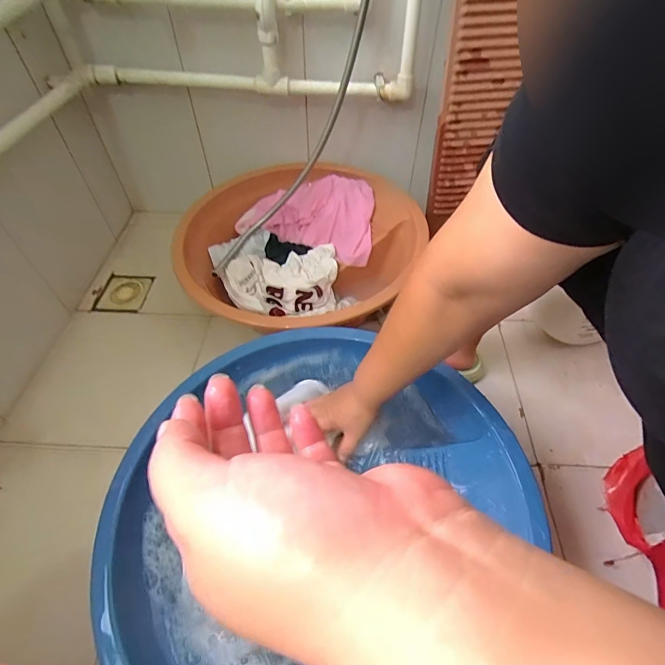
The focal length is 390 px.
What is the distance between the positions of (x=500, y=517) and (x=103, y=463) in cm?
61.5

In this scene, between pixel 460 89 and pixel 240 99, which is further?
pixel 240 99

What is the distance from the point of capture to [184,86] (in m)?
0.807

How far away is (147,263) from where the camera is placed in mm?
968

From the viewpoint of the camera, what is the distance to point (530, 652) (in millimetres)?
77

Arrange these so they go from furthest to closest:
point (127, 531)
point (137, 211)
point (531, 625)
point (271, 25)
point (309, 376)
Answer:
point (137, 211)
point (271, 25)
point (309, 376)
point (127, 531)
point (531, 625)

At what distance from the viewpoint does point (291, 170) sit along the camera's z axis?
3.031 feet

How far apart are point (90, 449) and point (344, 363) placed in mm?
470

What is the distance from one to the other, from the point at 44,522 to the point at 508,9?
3.614 ft

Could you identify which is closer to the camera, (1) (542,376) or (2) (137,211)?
(1) (542,376)

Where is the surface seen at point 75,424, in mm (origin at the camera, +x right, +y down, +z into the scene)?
(-459, 165, 700)

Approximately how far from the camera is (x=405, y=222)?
0.809m

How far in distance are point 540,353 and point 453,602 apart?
75.5cm

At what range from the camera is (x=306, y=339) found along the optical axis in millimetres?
604

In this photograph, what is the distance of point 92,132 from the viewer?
2.854ft

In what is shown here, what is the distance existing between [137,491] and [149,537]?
0.055 m

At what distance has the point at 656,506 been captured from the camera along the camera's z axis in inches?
18.25

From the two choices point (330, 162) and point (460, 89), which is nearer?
point (460, 89)

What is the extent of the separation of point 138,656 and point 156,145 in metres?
1.020

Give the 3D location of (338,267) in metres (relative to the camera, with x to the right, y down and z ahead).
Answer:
(0.012, -0.135, 0.814)

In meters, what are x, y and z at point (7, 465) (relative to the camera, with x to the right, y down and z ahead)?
(-0.538, 0.219, 0.648)

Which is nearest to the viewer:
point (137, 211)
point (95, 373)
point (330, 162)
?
point (95, 373)

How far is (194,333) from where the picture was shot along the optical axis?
0.839 m
